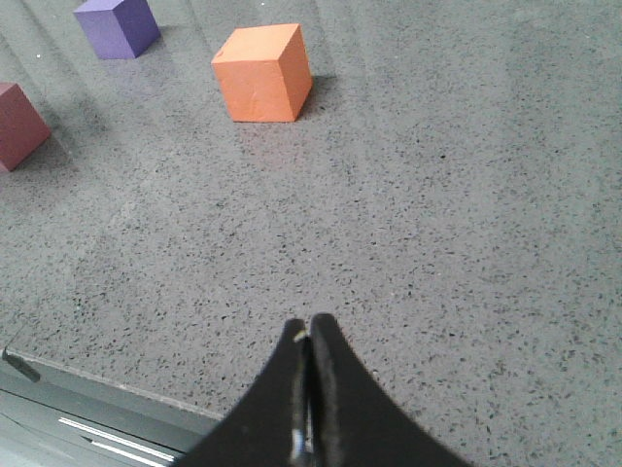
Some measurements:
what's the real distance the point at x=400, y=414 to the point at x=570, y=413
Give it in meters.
Around 0.184 meters.
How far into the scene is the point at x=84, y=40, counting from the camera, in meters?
0.653 meters from the camera.
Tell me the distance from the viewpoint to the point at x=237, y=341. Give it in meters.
The point at x=237, y=341 sits about 0.276 meters away.
